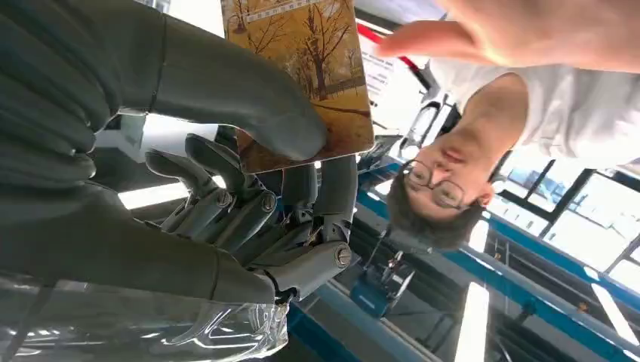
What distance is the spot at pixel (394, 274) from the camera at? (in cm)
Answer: ~204.5 centimetres
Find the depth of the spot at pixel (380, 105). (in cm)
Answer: ~679.9 centimetres
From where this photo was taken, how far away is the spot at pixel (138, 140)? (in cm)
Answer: ~307.6 centimetres
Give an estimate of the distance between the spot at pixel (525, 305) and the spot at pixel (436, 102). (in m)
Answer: ~3.398 metres
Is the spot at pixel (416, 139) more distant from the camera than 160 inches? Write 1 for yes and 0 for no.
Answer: 0
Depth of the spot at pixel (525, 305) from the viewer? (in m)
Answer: ~3.861 metres
